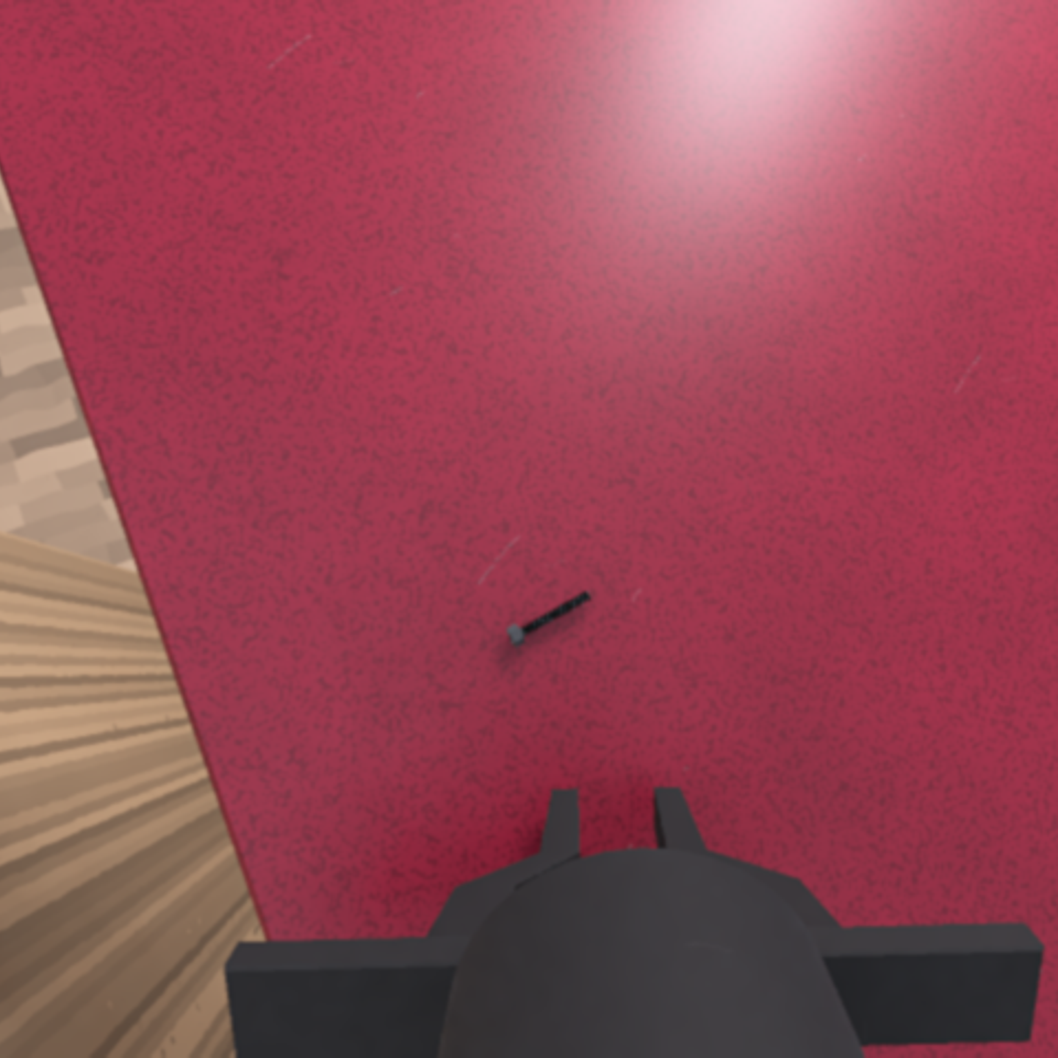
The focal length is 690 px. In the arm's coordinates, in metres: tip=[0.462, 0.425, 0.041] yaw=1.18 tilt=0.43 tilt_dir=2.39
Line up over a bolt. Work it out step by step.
Bolt: pixel (545, 618)
Spot straight below the gripper: (610, 802)
Gap right in the image ≈ -0.016 m
Gap up in the image ≈ 0.045 m
Image right, in the arm's axes = (cos(yaw), sin(yaw)) = (cos(1.18), sin(1.18)) = (0.381, 0.925)
Image up, in the arm's axes = (-sin(yaw), cos(yaw)) = (-0.925, 0.381)
Move = gap right × image right + gap up × image up = -0.016 × (0.381, 0.925) + 0.045 × (-0.925, 0.381) = (-0.048, 0.002) m
Goal = tip + move = (0.462, 0.425) + (-0.048, 0.002) = (0.414, 0.427) m
Distance to move = √((-0.048)² + 0.002²) = 0.048 m
Already lined up (within 0.02 m)? 0.048 ≥ 0.02, so no
